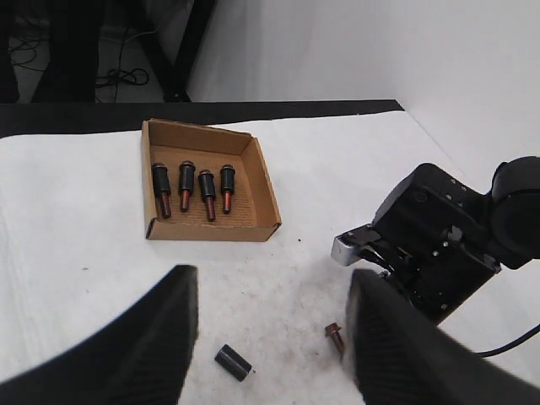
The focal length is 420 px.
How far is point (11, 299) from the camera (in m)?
0.369
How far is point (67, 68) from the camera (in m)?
1.262
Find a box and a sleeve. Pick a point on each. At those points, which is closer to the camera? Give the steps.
Box: pixel (211, 230), depth ≈ 46.9 cm
Sleeve: pixel (233, 361), depth ≈ 39.5 cm
Depths: 39.5 < 46.9
Answer: sleeve
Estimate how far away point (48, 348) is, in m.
0.356
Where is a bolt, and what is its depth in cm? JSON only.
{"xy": [336, 336], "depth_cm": 46.8}
